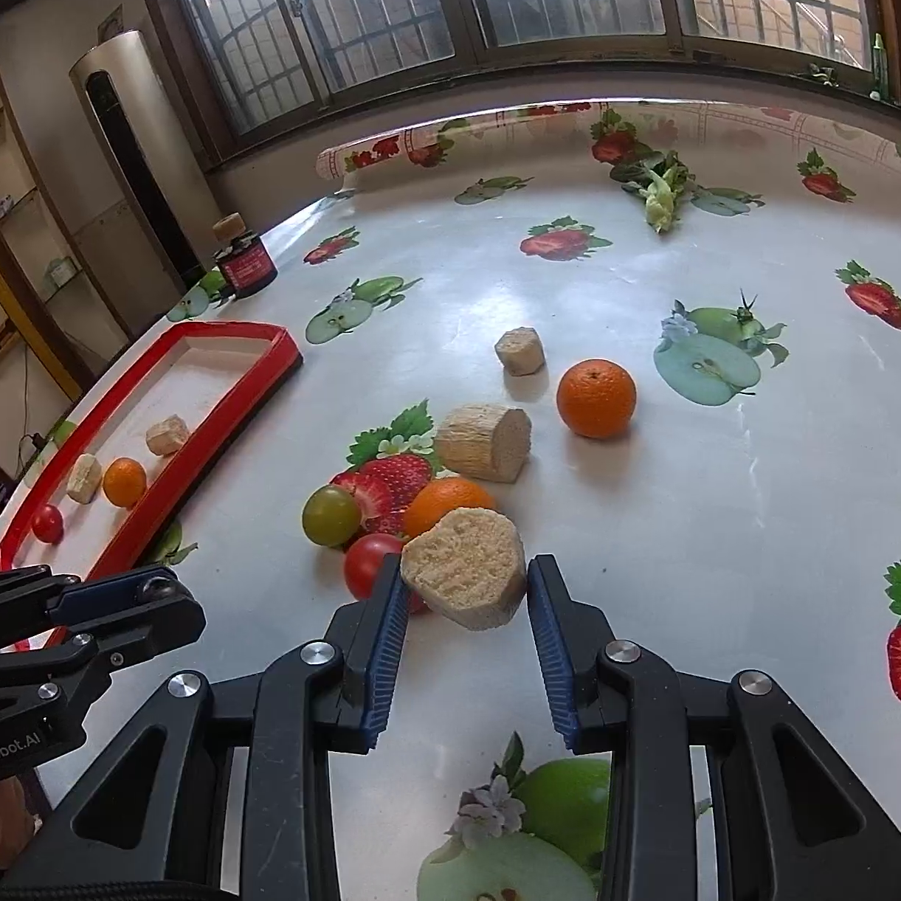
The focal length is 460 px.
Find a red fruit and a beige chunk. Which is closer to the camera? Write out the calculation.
Red fruit: at (406, 472), depth ≈ 21.9 cm
Beige chunk: at (463, 566), depth ≈ 10.7 cm
Compare the depths: 10.7 < 21.9
Closer: beige chunk
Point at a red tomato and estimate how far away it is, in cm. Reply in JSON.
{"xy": [361, 562], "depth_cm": 16.0}
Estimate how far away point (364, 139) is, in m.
0.51
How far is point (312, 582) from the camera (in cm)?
19.0
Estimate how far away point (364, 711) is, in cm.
6.9
